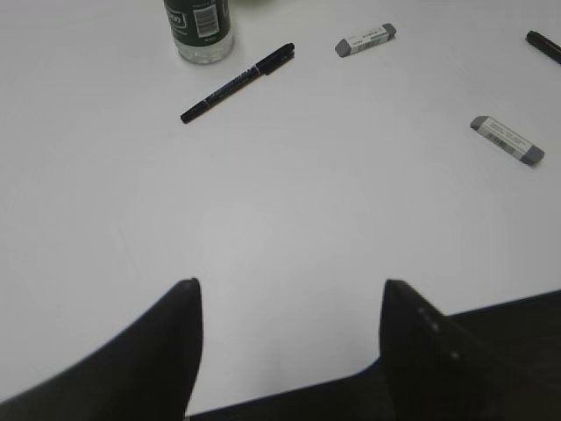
Question: In the camera image, does the eraser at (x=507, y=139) fail to be on the gripper's left?
Answer: Yes.

Question: Which side edge of the frame is the eraser closest to: right or left?
Answer: Right.

